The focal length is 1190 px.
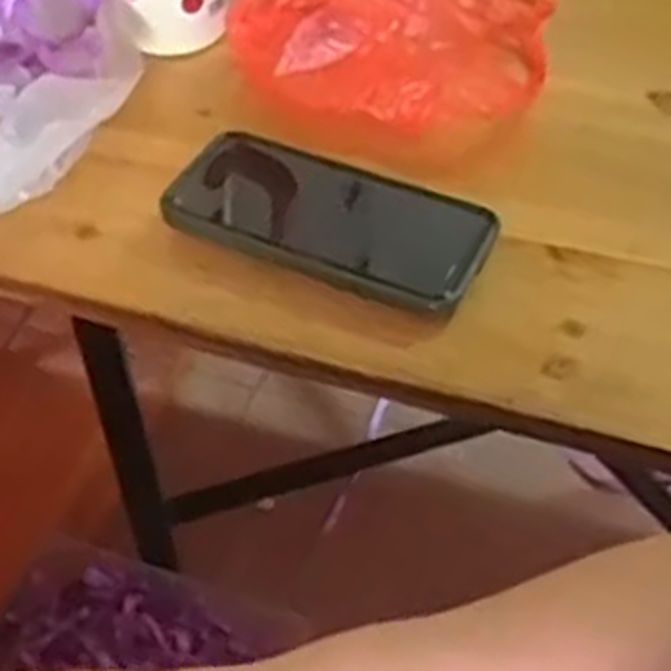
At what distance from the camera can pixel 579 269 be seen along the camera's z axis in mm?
595

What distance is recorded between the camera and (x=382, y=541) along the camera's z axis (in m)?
1.271

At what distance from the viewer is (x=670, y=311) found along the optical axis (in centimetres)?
58.0

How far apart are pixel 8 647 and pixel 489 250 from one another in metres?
0.727

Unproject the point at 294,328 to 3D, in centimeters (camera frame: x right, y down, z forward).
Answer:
(-2.0, -0.4, 57.8)

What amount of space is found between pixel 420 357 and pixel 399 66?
0.634 feet

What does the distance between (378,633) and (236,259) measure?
0.247m

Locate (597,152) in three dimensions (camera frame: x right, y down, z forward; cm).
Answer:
(13.9, -9.9, 64.8)

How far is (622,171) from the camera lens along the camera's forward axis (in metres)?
0.641

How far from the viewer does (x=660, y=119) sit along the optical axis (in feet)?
2.183

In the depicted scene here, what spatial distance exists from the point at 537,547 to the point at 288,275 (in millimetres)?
755

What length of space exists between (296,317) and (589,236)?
156 millimetres

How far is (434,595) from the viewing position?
129.2cm

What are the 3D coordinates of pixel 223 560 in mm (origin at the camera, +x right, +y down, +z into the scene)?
(-119, 237, 1255)

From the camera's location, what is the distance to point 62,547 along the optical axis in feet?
3.857

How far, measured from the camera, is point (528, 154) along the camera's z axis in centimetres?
64.1

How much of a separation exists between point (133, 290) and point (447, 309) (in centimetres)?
15.7

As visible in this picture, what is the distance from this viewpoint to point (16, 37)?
0.696 m
